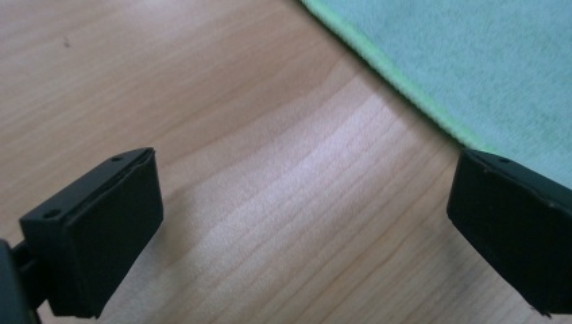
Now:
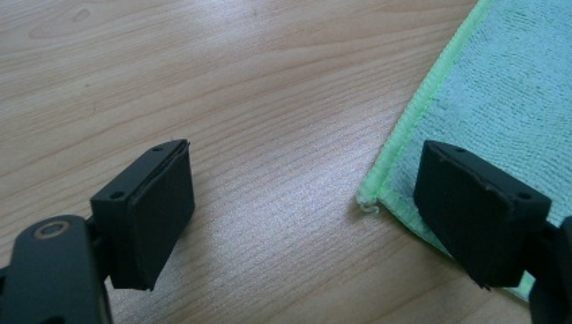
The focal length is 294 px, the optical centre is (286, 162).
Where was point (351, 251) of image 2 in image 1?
[216, 93]
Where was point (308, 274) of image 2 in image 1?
[182, 112]
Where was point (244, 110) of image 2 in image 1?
[128, 12]
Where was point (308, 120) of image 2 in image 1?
[182, 13]
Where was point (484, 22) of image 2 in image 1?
out of view
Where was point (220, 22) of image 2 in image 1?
out of view
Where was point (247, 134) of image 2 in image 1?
[131, 29]
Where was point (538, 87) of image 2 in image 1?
out of view
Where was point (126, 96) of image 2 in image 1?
[20, 13]
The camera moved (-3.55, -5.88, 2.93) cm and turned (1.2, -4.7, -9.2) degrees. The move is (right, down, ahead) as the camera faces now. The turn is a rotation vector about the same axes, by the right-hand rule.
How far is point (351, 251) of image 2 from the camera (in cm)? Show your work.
In image 1: (216, 93)
Lens distortion: small
Without the rotation = (216, 93) rotated by (-1.2, 4.7, 9.2) degrees = (252, 92)
Parallax in y = 92 − 251 = -159 px
Pixels from centre = 92 − 162 = -70 px
Depth = (focal length × move down − pixels from centre × move ahead) / parallax = (294 × (-5.88) − (-70) × 2.93) / (-159) = (-1728.72 − (-205.1)) / (-159) = -1523.62 / (-159) = 9.6 cm
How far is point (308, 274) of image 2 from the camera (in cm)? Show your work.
In image 1: (182, 112)
Lens distortion: small
Without the rotation = (182, 112) rotated by (-1.2, 4.7, 9.2) degrees = (217, 106)
Parallax in y = 106 − 274 = -168 px
Pixels from centre = 106 − 162 = -56 px
Depth = (focal length × move down − pixels from centre × move ahead) / parallax = (294 × (-5.88) − (-56) × 2.93) / (-168) = (-1728.72 − (-164.08)) / (-168) = -1564.64 / (-168) = 9.3 cm
